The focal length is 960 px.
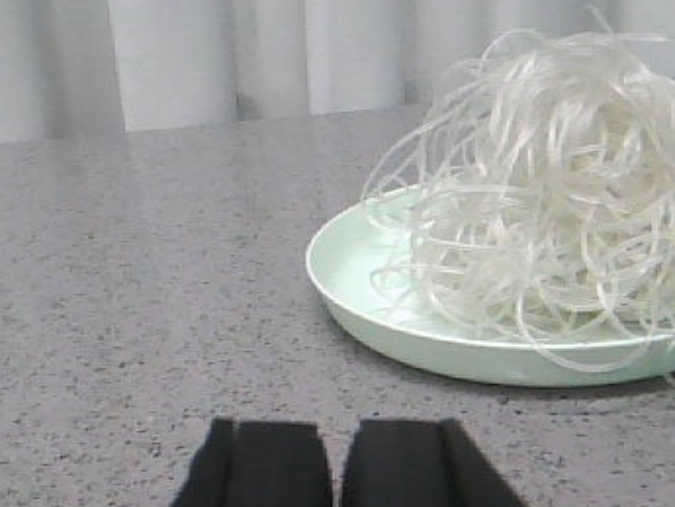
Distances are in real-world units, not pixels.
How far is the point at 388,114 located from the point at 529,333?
0.389 m

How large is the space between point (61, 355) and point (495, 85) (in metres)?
0.195

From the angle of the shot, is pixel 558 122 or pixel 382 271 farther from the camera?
pixel 382 271

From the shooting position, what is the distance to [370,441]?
0.362 feet

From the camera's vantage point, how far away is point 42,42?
70.9 cm

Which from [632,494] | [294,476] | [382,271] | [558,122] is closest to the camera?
[294,476]

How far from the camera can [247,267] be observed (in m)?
0.437

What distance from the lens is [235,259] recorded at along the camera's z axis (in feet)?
1.472

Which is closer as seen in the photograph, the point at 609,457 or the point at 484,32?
the point at 609,457

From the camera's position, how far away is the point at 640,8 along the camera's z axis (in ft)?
2.381

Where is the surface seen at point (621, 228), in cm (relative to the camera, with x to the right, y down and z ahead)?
(9.4, -0.8, 31.9)

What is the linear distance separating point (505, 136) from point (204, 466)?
0.255m

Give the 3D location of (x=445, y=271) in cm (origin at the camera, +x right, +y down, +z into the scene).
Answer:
(4.0, 0.7, 35.4)

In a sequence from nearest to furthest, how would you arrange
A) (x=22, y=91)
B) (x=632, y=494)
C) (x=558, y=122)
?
(x=632, y=494), (x=558, y=122), (x=22, y=91)

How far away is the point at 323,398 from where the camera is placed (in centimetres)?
32.0

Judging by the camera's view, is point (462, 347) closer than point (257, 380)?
Yes

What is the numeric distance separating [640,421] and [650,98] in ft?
0.353

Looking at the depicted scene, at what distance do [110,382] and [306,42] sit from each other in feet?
1.405

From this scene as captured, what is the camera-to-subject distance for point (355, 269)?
407 millimetres

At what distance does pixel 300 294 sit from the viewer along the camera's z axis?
0.404 m

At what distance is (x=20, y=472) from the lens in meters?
0.293

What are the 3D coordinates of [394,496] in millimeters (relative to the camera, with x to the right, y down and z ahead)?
(6, 25, 100)

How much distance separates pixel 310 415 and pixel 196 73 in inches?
17.59
